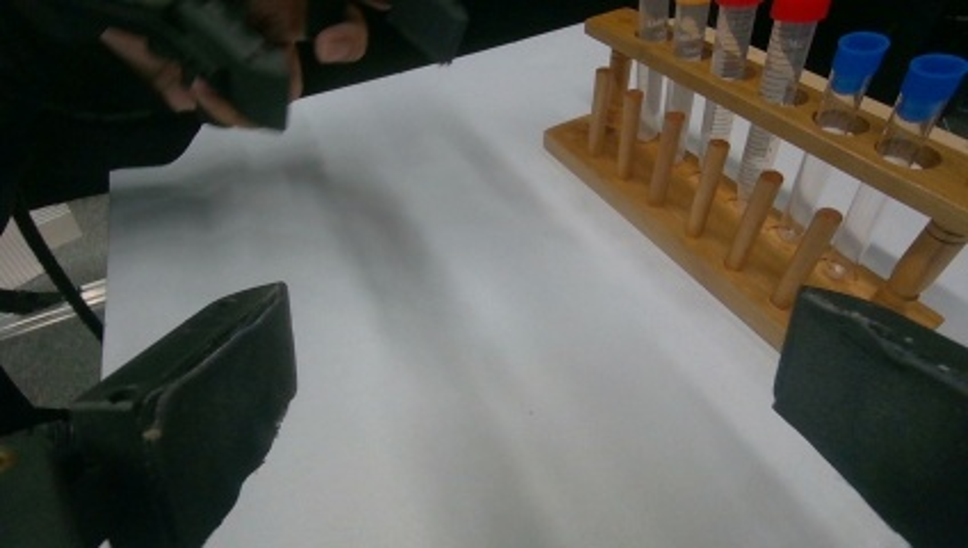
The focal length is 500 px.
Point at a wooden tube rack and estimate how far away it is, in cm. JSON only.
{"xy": [585, 142], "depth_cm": 34.6}
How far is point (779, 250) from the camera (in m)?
0.264
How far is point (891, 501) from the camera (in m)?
0.065
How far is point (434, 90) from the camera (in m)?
0.443
